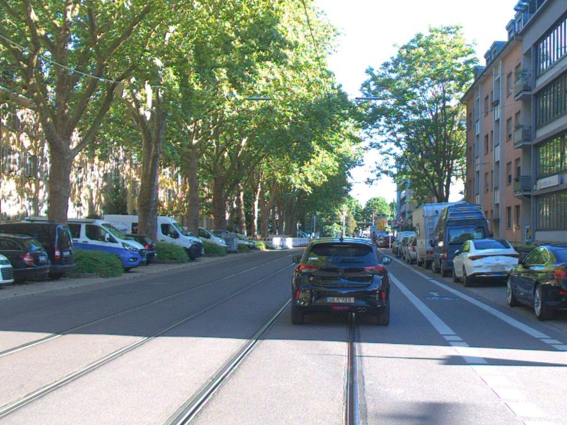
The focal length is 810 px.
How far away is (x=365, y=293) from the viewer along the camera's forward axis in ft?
42.3

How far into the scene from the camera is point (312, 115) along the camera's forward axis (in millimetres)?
56804

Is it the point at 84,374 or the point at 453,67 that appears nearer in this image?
the point at 84,374

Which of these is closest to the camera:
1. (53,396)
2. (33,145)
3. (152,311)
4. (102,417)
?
(102,417)

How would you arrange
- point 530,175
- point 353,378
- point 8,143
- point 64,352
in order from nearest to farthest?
point 353,378, point 64,352, point 530,175, point 8,143

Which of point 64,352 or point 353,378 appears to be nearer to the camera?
point 353,378

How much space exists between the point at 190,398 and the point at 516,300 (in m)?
11.5

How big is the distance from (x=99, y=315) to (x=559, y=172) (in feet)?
101

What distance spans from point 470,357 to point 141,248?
24748 mm

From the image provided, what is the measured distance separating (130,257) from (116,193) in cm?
3990

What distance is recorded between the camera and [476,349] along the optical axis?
10.8 meters

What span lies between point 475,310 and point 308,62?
39845 millimetres

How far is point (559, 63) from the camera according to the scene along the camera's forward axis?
41.2 meters

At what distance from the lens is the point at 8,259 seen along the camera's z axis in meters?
23.3

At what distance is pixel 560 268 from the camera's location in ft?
46.8

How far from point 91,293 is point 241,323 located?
895 centimetres

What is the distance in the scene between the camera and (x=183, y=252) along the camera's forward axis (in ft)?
142

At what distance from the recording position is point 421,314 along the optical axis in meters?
15.5

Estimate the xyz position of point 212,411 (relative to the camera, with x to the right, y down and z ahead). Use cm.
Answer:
(-61, 167, 715)

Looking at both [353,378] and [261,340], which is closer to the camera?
[353,378]

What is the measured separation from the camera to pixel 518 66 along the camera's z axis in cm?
5146

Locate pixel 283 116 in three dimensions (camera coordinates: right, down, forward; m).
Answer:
(0.03, -6.54, 57.92)

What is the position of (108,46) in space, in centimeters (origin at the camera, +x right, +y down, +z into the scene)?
(-642, -585, 3077)
